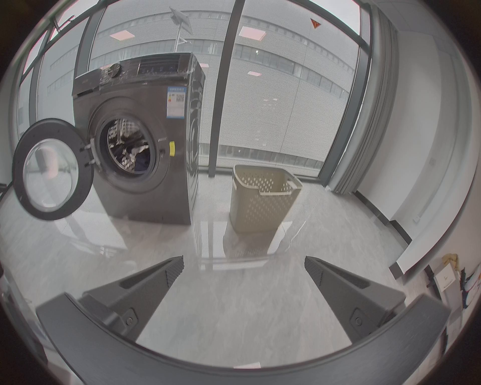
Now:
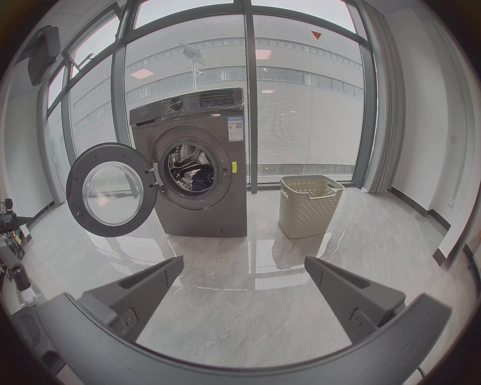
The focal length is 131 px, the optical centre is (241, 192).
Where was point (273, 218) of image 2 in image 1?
[224, 207]
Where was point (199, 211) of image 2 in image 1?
[138, 195]
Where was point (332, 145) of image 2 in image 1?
[303, 138]
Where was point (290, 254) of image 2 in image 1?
[234, 250]
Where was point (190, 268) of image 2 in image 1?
[128, 257]
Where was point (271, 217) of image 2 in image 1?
[223, 206]
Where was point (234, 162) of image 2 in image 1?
[172, 142]
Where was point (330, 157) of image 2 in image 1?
[299, 149]
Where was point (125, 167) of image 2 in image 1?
[61, 144]
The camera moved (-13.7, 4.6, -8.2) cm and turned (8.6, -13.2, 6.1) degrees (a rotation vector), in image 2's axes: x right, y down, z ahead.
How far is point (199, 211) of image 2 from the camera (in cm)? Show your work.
Same point in image 1: (138, 195)
Lens distortion: too large to triangulate
Depth ≈ 74.1 cm
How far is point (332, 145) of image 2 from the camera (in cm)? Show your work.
Same point in image 1: (303, 138)
Lens distortion: too large to triangulate
Depth ≈ 131.6 cm
